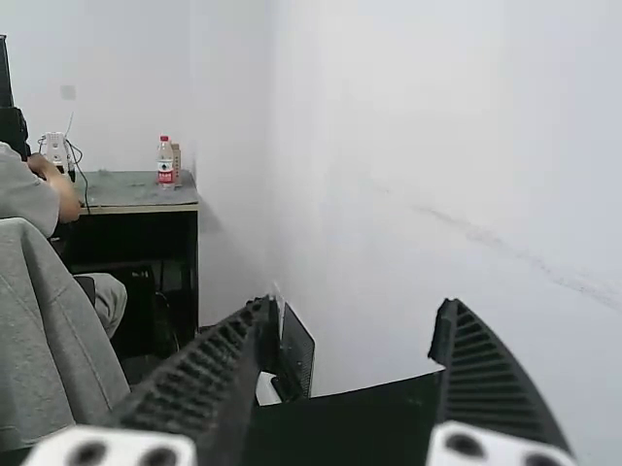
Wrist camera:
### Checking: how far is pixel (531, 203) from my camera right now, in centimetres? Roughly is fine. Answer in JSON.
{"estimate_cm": 57}

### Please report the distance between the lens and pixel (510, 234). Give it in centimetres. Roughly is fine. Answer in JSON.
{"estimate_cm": 61}

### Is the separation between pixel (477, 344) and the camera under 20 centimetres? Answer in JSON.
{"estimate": true}

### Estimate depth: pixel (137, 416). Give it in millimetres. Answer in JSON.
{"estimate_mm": 83}

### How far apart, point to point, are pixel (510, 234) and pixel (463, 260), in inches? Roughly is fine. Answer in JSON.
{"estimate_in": 4}

